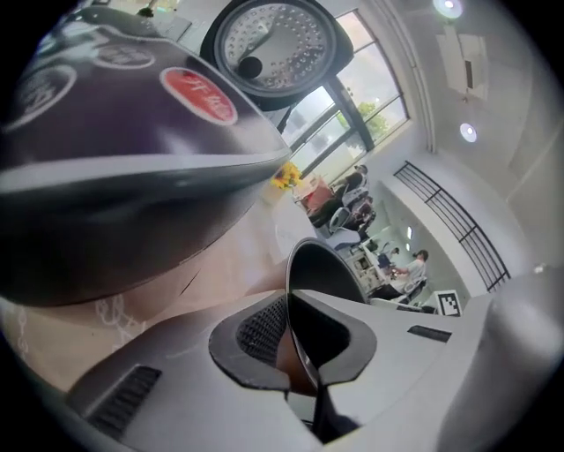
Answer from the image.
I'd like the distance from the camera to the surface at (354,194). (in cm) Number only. 187.9
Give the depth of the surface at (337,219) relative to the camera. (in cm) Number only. 216.1
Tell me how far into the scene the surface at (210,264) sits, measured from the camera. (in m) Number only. 0.202
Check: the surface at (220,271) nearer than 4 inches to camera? No.
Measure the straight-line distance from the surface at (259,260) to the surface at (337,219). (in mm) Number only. 2099
